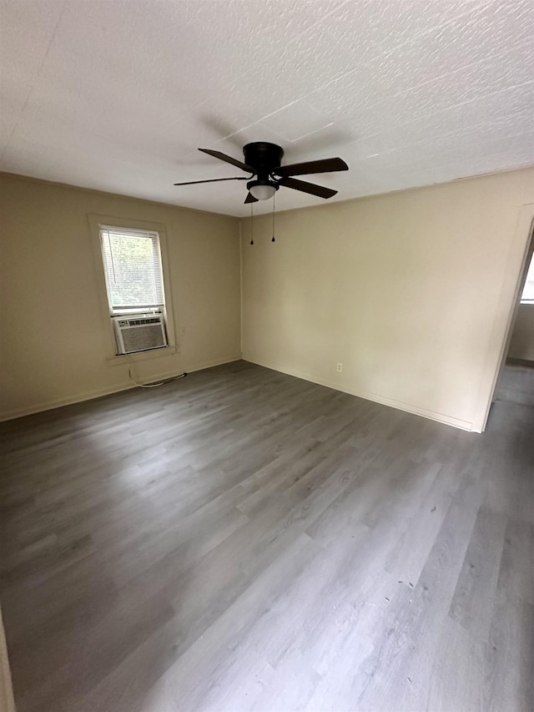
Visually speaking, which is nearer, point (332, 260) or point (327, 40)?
point (327, 40)

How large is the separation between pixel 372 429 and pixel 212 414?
1.73 meters

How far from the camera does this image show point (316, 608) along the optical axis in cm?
135

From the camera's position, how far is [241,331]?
5160mm

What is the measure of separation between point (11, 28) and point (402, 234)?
10.2 ft

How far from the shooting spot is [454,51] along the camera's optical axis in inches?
44.3

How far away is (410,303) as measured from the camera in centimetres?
310

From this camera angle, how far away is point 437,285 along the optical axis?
9.43ft

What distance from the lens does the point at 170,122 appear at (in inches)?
66.8

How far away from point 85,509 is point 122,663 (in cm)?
100

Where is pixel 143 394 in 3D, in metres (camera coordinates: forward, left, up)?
(3.70, 1.62, -0.50)

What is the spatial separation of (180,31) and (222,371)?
3.87m

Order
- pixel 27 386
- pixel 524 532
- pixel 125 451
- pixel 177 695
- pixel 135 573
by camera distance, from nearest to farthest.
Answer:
pixel 177 695
pixel 135 573
pixel 524 532
pixel 125 451
pixel 27 386

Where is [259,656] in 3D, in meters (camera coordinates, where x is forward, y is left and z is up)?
(1.17, 0.03, -1.25)

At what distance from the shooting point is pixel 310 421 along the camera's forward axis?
9.95 ft

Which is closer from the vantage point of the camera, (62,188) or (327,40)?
(327,40)

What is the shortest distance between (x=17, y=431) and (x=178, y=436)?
157 cm

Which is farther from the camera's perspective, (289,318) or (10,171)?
(289,318)

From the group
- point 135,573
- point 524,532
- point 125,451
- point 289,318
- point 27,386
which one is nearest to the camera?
point 135,573

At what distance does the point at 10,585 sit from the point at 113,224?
339cm

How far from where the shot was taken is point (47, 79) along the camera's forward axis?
1.34m

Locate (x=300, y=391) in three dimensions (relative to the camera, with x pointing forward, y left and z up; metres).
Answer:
(3.80, -0.46, -0.48)

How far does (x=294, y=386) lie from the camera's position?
400 cm
